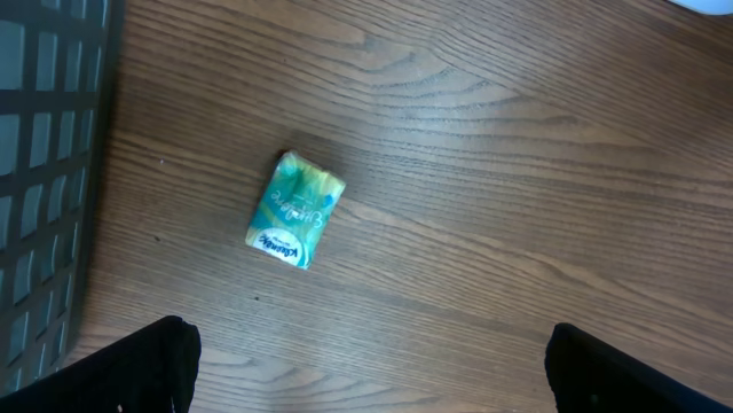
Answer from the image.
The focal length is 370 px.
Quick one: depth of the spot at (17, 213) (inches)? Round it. 7 in
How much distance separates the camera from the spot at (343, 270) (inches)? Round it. 12 in
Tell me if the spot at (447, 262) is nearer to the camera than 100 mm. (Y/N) N
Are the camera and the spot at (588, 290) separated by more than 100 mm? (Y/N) Y
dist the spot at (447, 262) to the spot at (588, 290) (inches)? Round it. 6 in
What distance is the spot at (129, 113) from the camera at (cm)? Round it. 27 cm
